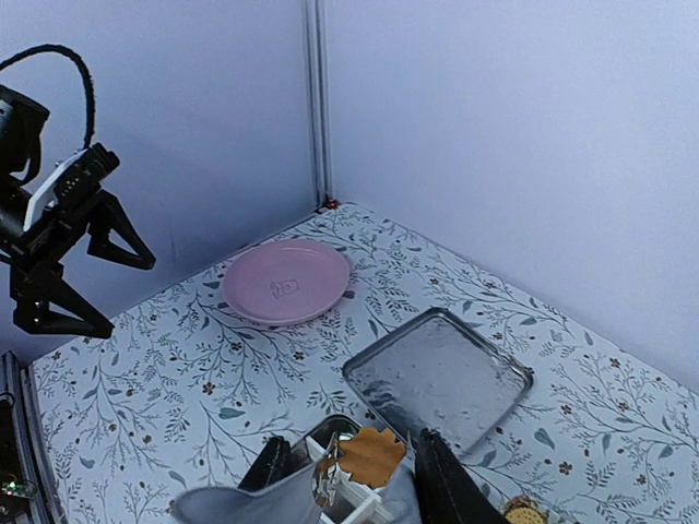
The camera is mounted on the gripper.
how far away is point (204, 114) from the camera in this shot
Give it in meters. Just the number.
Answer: 0.569
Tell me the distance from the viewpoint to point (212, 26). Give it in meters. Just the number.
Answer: 0.498
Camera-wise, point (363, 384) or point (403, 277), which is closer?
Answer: point (363, 384)
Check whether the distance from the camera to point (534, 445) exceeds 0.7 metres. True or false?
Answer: false
